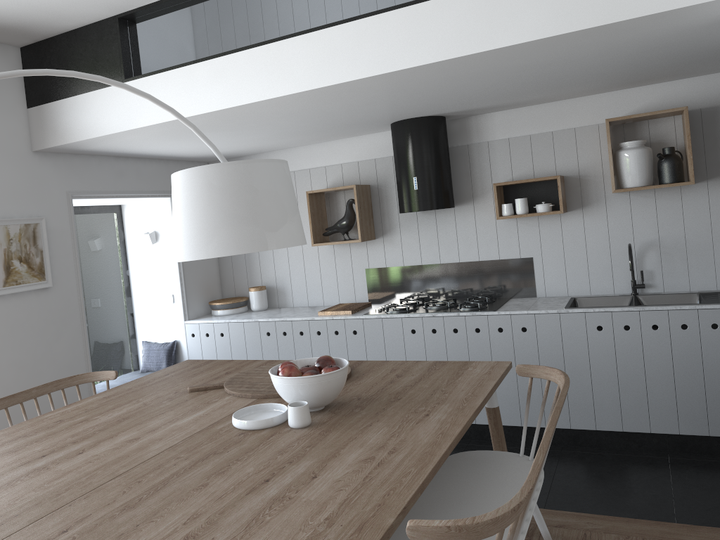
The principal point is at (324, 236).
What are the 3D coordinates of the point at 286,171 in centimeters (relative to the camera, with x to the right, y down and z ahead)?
(-13, -22, 205)

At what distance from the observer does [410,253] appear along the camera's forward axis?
16.4ft

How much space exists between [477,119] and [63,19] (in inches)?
115

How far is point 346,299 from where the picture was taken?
5286 millimetres

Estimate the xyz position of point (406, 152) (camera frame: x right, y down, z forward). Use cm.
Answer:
(60, -61, 452)

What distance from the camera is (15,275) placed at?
3946 mm

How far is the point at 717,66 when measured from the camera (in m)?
3.76

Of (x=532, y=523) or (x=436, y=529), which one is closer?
(x=436, y=529)

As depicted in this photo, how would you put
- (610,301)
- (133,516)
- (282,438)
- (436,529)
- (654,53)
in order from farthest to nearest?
(610,301), (654,53), (282,438), (133,516), (436,529)

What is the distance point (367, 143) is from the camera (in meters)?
5.11

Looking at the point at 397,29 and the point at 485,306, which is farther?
the point at 485,306

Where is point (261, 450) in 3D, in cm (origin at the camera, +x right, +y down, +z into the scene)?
(-20, 70, 202)

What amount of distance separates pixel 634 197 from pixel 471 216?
44.2 inches

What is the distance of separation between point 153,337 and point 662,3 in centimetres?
459

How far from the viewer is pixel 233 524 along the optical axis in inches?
60.2

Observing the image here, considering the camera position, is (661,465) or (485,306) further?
(485,306)

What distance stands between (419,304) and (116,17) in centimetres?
290

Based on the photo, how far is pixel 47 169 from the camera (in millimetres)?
4250

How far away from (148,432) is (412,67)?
197cm

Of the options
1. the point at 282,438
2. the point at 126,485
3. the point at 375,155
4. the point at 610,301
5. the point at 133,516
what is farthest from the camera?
the point at 375,155

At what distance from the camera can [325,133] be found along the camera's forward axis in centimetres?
482

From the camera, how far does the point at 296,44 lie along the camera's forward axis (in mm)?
3204

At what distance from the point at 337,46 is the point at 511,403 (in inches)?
103
